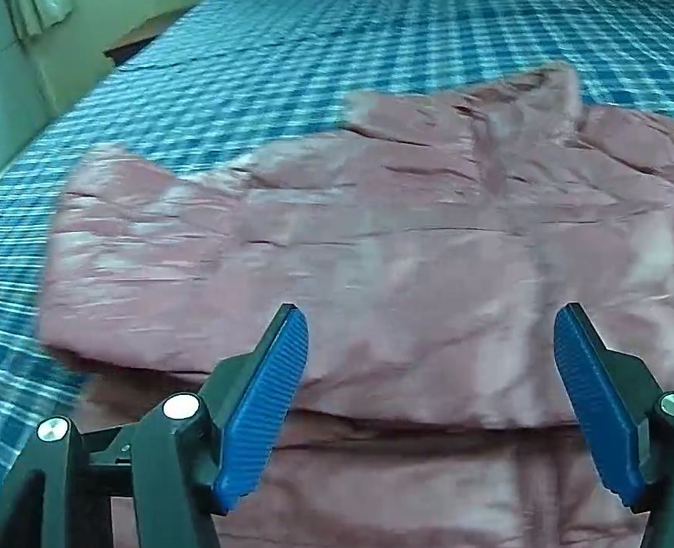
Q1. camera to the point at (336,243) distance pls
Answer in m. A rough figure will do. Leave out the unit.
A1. 0.25

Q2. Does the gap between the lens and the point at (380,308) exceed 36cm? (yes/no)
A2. no

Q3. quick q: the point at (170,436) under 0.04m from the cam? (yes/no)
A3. no

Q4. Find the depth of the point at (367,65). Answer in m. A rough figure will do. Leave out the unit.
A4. 0.51

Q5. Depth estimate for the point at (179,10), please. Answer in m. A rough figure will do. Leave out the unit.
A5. 1.56

